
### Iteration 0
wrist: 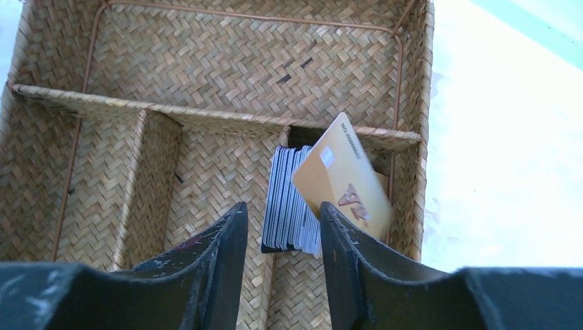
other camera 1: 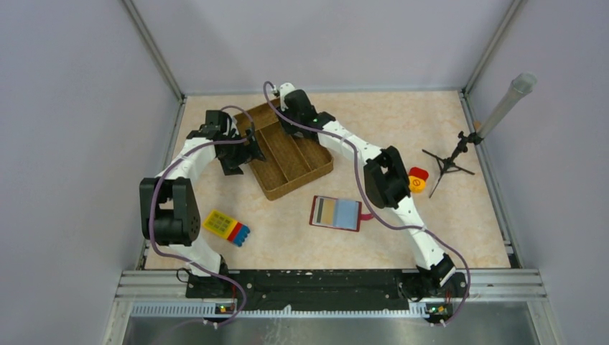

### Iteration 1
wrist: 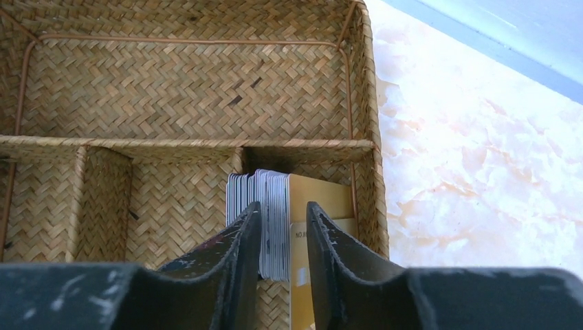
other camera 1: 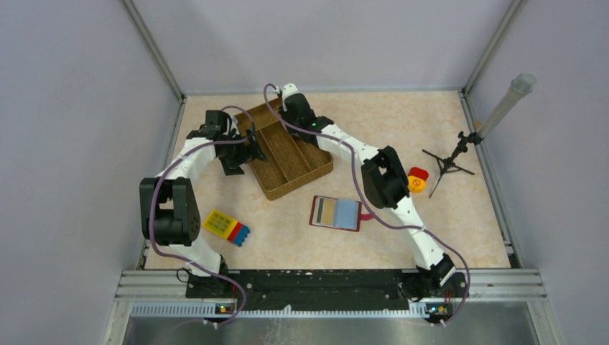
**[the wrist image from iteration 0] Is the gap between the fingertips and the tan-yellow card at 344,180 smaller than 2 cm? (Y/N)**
N.

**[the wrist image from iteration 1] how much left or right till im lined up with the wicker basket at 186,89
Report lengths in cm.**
7.8 cm left.

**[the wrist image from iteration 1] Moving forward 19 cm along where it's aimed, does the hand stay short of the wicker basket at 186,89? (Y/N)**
N.

